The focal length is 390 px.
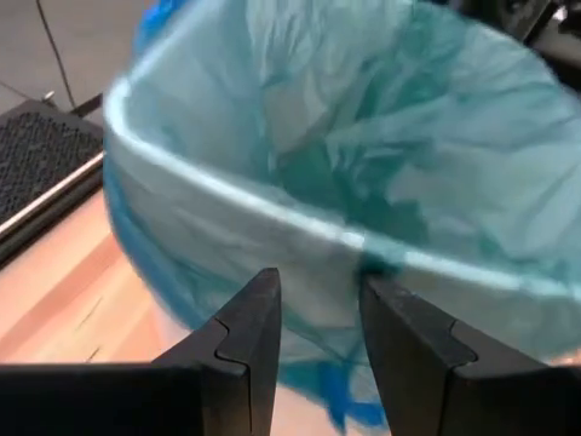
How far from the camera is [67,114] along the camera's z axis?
0.826 metres

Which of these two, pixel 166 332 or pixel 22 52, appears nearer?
pixel 166 332

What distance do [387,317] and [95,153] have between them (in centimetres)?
80.8

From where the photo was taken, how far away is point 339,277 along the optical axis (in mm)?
112

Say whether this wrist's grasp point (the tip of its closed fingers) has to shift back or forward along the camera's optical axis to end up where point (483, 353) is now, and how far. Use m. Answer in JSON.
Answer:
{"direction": "back", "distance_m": 0.047}

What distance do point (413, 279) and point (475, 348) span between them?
0.141ft

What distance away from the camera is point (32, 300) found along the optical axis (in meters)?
0.356

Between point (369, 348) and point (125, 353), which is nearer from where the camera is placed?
point (369, 348)

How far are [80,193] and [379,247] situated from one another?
427mm

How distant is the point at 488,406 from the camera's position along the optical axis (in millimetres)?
51

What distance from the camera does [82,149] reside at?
0.766 meters

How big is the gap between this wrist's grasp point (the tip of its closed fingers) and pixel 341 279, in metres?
0.006

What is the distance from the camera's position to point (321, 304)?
12.1cm

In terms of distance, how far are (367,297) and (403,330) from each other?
0.022 meters

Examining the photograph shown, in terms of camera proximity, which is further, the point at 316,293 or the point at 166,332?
the point at 166,332

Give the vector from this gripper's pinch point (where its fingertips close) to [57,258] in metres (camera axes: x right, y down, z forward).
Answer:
(-0.243, 0.020, 0.280)

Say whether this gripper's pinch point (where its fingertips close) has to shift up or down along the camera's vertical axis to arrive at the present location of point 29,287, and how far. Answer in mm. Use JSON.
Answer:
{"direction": "down", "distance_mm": 45}

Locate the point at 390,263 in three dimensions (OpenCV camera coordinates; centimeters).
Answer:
(2.6, 1.2, 10.4)

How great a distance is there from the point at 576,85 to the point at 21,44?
8.027 ft

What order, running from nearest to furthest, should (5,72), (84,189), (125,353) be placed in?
(125,353), (84,189), (5,72)

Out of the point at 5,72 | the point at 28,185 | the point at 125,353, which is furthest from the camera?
the point at 5,72

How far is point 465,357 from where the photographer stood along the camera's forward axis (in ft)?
0.200

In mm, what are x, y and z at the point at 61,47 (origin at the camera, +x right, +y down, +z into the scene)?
(-1226, -909, 2086)

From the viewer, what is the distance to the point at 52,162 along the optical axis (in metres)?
0.728

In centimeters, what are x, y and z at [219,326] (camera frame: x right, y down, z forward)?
(-1.3, 2.0, 7.1)

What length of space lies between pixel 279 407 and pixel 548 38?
869 millimetres

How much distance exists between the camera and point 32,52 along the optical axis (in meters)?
2.019
